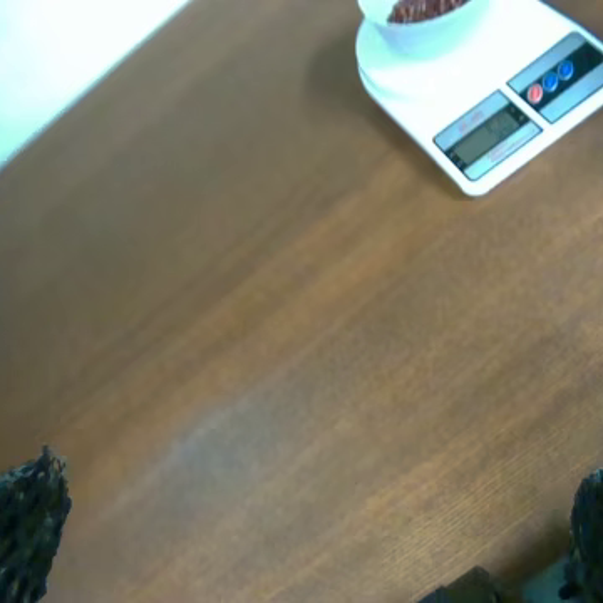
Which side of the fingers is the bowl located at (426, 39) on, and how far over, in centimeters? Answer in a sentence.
The off-center distance of the bowl located at (426, 39) from the gripper centerline is 7.5 cm to the right.
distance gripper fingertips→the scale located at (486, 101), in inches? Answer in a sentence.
The straight-line distance between the gripper tips and the scale located at (486, 101) is 16.3 in.
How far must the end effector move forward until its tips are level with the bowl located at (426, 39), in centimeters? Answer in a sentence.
The gripper's remaining advance to be level with the bowl located at (426, 39) is 39.9 cm.
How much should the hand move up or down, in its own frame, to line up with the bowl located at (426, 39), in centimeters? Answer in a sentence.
For the arm to point straight at the bowl located at (426, 39), its up/down shift in gripper coordinates is 7.1 cm up.
